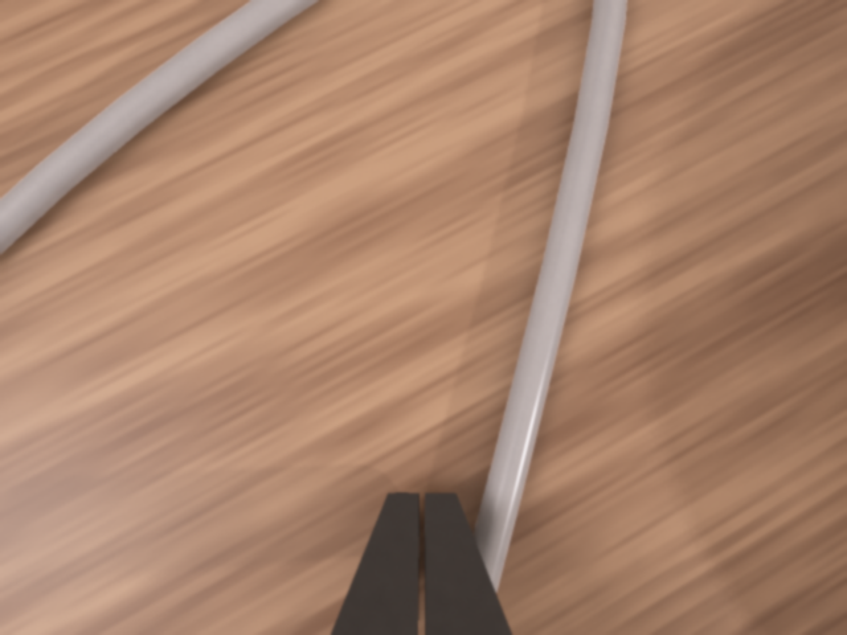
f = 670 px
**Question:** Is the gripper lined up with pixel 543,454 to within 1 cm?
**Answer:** No

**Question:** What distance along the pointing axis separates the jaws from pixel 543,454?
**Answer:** Approximately 0.8 cm

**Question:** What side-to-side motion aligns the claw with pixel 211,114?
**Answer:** 3.7 cm left

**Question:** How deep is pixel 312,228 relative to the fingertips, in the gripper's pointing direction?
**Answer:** Approximately 2.6 cm

